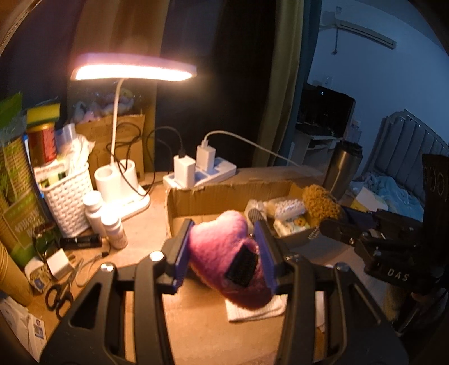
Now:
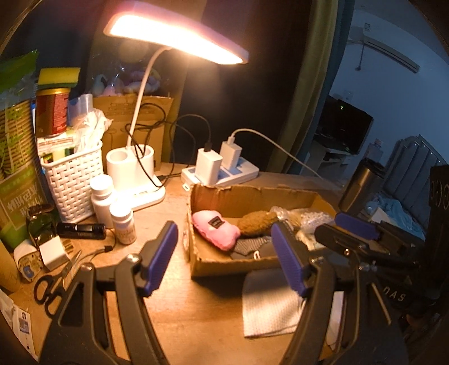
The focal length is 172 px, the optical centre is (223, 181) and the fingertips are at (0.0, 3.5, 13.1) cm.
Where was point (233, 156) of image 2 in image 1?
[208, 158]
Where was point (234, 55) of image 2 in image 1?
[184, 72]
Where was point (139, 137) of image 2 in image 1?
[120, 153]
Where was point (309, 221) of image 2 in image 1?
[283, 209]
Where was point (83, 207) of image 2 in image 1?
[80, 222]
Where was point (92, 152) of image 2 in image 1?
[81, 173]
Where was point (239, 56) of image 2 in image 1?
[188, 72]
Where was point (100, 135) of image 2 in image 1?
[85, 158]
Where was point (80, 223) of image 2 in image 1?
[79, 236]
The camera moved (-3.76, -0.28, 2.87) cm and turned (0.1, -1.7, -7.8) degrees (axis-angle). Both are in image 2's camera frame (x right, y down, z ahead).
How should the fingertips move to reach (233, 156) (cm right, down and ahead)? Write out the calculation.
Same point in image 1: (208, 158)
Lens distortion: small
With the camera's turn undone = (208, 158) rotated by (-0.1, 1.7, 7.8) degrees = (216, 157)
Parallax in x = 216 - 233 = -17 px
Pixels from centre = 216 - 223 = -7 px
Depth = (focal length · move right - pixels from centre · move ahead) / parallax = (172 · (-3.76) - (-7) · 2.87) / (-17) = (-646.72 - (-20.09)) / (-17) = -626.63 / (-17) = 36.9 cm
Right of the camera = (x - centre x) · depth / focal length = (233 - 223) · 36.9 / 172 = 2.1 cm
Down from the camera = (y - centre y) · depth / focal length = (156 - 181) · 36.9 / 172 = -5.4 cm
From the fingertips = (right, down, depth) - fingertips = (2.1, -5.4, 36.9) - (0.0, 3.5, 13.1) = (2.1, -8.9, 23.8) cm
Between the fingers? no
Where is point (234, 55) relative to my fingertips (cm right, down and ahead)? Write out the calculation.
Same point in image 1: (184, 72)
Lens distortion: too large to triangulate
Depth ≈ 15.1 cm
Right of the camera ≈ 1.2 cm
Down from the camera ≈ -13.7 cm
From the fingertips = (right, down, depth) - fingertips = (1.2, -13.7, 15.1) - (0.0, 3.5, 13.1) = (1.2, -17.2, 2.0) cm
Between the fingers? no
